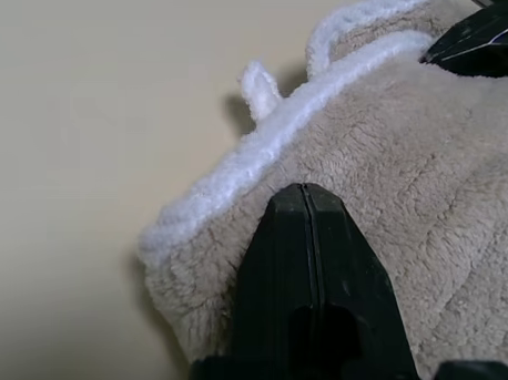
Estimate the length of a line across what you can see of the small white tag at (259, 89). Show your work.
Real size ≈ 2.1 cm
Opposite edges: (249, 65), (269, 113)
Size in the image = √((269 - 249)² + (113 - 65)²) = 52 px
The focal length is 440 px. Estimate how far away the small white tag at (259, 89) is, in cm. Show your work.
Depth = focal length × real size / size in the image = 440 × 2.1 / 52 = 17.8 cm
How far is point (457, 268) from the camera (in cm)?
14.0
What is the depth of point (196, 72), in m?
0.18
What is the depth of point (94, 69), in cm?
17.6
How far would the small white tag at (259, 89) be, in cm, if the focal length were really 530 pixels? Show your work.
Depth = focal length × real size / size in the image = 530 × 2.1 / 52 = 21.4 cm
